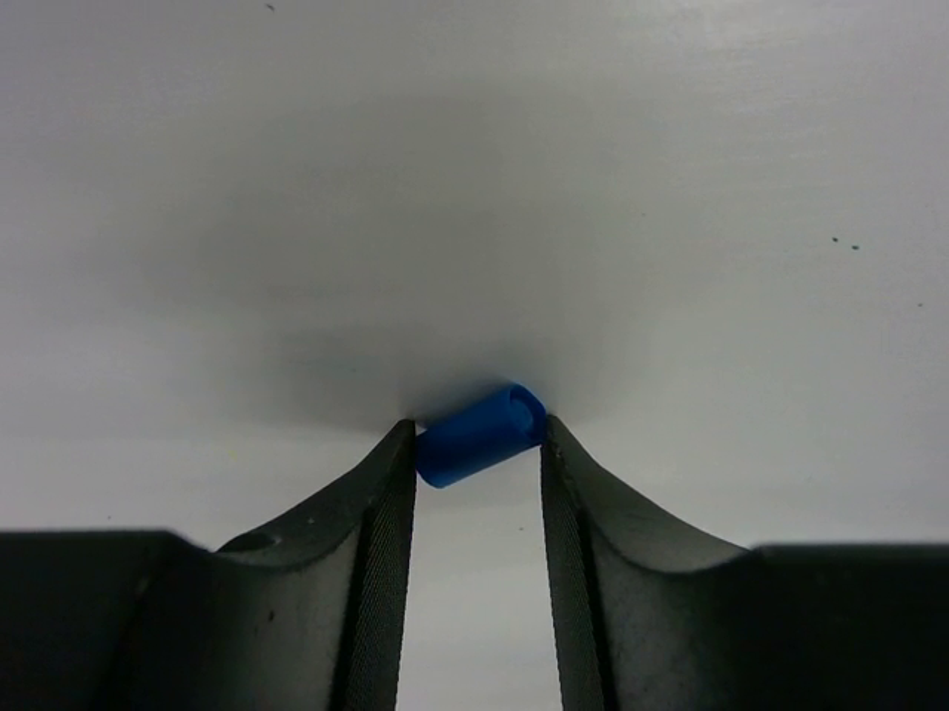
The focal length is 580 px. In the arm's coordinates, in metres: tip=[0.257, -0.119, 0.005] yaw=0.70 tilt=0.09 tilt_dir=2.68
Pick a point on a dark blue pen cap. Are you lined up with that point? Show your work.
Dark blue pen cap: pixel (501, 425)
Where the gripper would land: (476, 430)
Error right in the picture ≈ 0.007 m
Error up in the picture ≈ 0.013 m
Picture right, in the arm's axes = (cos(yaw), sin(yaw)) = (cos(0.70), sin(0.70)) = (0.765, 0.644)
Picture up, in the arm's axes = (-sin(yaw), cos(yaw)) = (-0.644, 0.765)
Move = error right × picture right + error up × picture up = 0.007 × (0.765, 0.644) + 0.013 × (-0.644, 0.765) = (-0.003, 0.014) m
New position = tip + move = (0.257, -0.119) + (-0.003, 0.014) = (0.254, -0.105) m
Length of the move = √((-0.003)² + 0.014²) = 0.014 m
Lined up (within 0.02 m)? 0.014 < 0.02, so yes
